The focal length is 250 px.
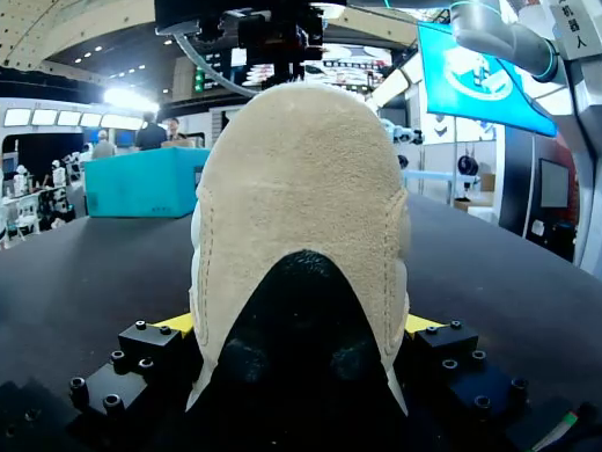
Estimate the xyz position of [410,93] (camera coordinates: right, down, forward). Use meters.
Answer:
(2.516, -3.017, 4.613)

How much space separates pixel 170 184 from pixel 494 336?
518 mm

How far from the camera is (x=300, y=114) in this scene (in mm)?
63

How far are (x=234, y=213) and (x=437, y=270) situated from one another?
0.764 ft

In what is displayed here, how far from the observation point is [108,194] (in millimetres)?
429

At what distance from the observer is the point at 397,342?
6.7cm

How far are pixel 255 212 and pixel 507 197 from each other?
2.097m

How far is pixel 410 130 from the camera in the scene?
2722 mm

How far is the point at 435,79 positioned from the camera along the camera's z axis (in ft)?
3.627

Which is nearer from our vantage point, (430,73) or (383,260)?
(383,260)

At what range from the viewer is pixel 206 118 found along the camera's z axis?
20.246 feet

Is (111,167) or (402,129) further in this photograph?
(402,129)

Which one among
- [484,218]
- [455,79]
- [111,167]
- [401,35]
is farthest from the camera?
[401,35]

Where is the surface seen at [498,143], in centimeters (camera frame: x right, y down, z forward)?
(155.5, -63.6, 137.7)

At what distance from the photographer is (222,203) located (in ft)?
0.216

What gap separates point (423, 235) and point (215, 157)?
348 millimetres

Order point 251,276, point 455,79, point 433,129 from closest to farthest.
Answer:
point 251,276
point 455,79
point 433,129

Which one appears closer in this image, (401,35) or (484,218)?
(484,218)

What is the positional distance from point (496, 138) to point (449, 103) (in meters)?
2.057

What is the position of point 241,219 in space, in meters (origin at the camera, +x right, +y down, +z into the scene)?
(-0.016, -0.002, 0.065)

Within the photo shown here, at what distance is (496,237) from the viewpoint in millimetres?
323

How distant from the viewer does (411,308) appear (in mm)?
166

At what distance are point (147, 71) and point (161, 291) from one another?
7182mm
